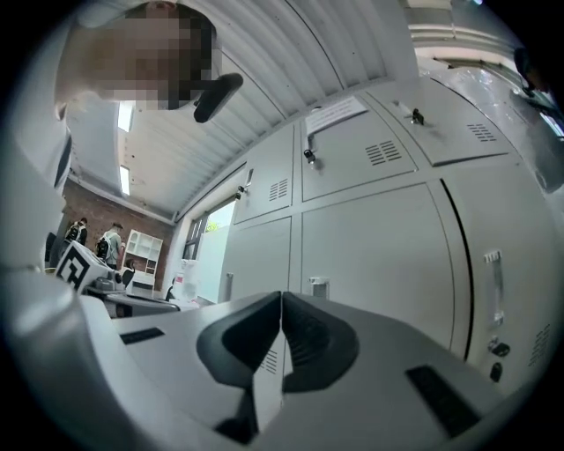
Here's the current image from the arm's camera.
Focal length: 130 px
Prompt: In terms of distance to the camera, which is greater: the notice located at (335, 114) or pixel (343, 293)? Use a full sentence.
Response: Of the notice located at (335, 114) and pixel (343, 293), the one sitting further away is the notice located at (335, 114).

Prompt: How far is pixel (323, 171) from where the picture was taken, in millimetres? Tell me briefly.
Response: The depth of pixel (323, 171) is 313 mm.

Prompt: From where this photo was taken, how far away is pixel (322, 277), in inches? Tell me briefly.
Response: The camera is separated from pixel (322, 277) by 9 in.

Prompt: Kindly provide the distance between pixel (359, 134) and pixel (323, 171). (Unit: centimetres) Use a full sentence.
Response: A straight line from pixel (359, 134) to pixel (323, 171) would be 15 cm long.

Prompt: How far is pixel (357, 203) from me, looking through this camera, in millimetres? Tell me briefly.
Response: The depth of pixel (357, 203) is 236 mm.

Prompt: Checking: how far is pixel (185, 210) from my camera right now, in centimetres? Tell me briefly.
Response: Along the camera's viewing axis, pixel (185, 210) is 317 cm out.

